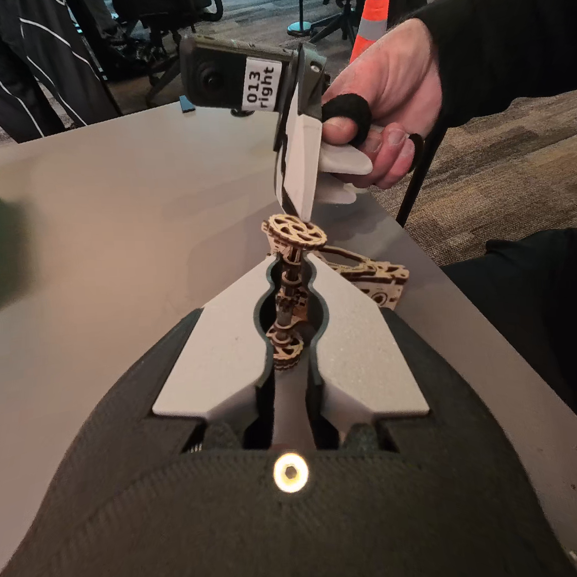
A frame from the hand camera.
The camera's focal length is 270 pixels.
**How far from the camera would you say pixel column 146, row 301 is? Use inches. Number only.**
9.3

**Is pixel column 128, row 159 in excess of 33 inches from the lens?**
No

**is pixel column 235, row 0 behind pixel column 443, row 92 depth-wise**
Yes

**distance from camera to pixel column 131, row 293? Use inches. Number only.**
9.5

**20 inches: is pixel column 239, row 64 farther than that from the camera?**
No

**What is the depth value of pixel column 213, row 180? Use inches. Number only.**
12.3

